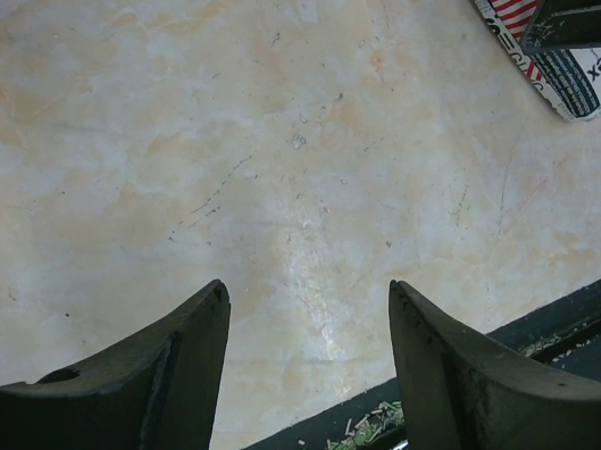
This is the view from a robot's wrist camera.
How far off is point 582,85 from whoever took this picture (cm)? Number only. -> 33.1
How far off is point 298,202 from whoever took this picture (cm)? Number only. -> 27.4
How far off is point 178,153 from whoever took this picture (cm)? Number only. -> 25.0
